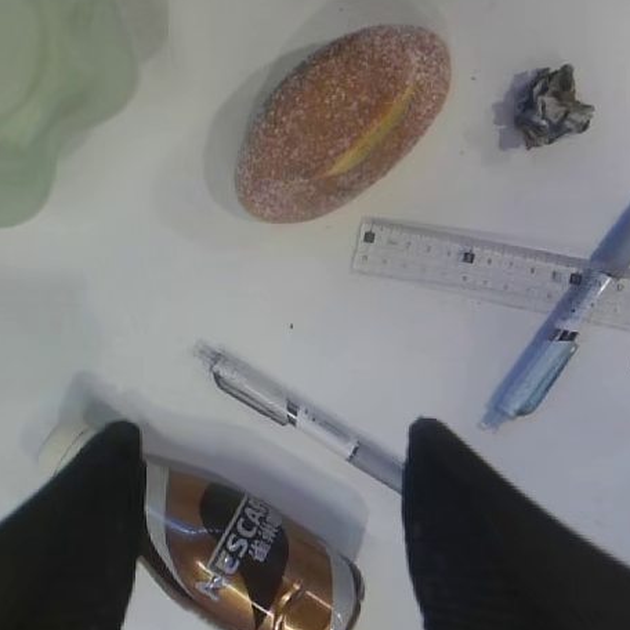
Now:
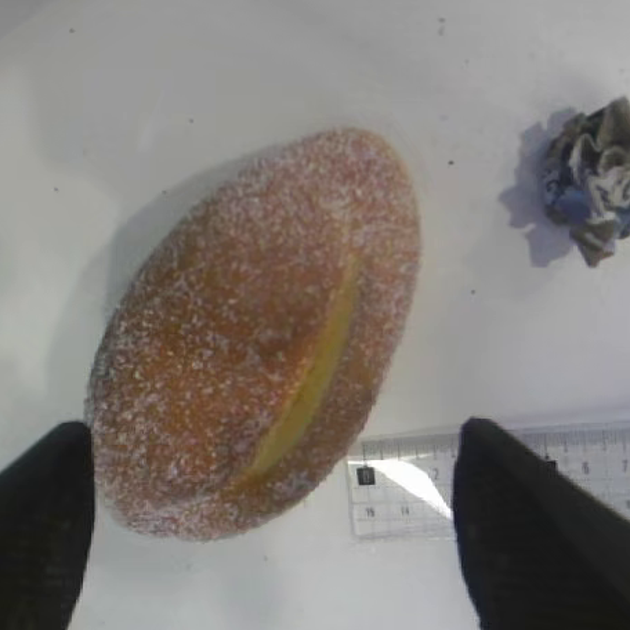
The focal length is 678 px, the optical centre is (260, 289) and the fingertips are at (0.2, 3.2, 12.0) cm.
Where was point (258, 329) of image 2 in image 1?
[361, 94]
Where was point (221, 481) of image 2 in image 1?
[314, 169]
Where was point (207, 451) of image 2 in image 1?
[316, 147]
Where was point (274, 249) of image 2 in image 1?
[380, 60]
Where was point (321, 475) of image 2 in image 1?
[365, 178]
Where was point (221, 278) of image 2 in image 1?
[352, 65]
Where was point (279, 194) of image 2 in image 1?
[390, 39]
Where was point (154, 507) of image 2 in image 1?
[274, 177]
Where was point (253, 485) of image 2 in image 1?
[327, 178]
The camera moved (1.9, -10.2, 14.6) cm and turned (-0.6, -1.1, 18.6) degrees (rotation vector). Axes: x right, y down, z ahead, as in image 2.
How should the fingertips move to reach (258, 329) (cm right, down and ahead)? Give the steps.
Same point in image 1: (361, 94)
Lens distortion: small
Without the rotation = (361, 94) rotated by (0.6, 1.1, -18.6) degrees = (305, 62)
Disparity in y = 62 - 329 = -267 px
Pixels from centre = 62 - 289 = -227 px
Depth = (focal length * move down - pixels from centre * move ahead) / disparity = (678 * (-10.2) - (-227) * 14.6) / (-267) = (-6915.6 - (-3314.2)) / (-267) = -3601.4 / (-267) = 13.5 cm
Right of the camera = (x - centre x) * depth / focal length = (258 - 260) * 13.5 / 678 = 0.0 cm
Down from the camera = (y - centre y) * depth / focal length = (329 - 289) * 13.5 / 678 = 0.8 cm
Offset = (right, down, depth) - fingertips = (0.0, 0.8, 13.5) - (0.2, 3.2, 12.0) = (-0.2, -2.4, 1.5) cm
Would closing now pinch that exact spot? no
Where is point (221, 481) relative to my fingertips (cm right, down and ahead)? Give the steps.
Same point in image 1: (314, 169)
Lens distortion: small
Without the rotation = (314, 169) rotated by (0.6, 1.1, -18.6) degrees = (285, 149)
Disparity in y = 149 - 481 = -332 px
Pixels from centre = 149 - 289 = -140 px
Depth = (focal length * move down - pixels from centre * move ahead) / disparity = (678 * (-10.2) - (-140) * 14.6) / (-332) = (-6915.6 - (-2044)) / (-332) = -4871.6 / (-332) = 14.7 cm
Right of the camera = (x - centre x) * depth / focal length = (221 - 260) * 14.7 / 678 = -0.8 cm
Down from the camera = (y - centre y) * depth / focal length = (481 - 289) * 14.7 / 678 = 4.2 cm
Offset = (right, down, depth) - fingertips = (-0.8, 4.2, 14.7) - (0.2, 3.2, 12.0) = (-1.0, 1.0, 2.7) cm
Would closing now pinch that exact spot? no
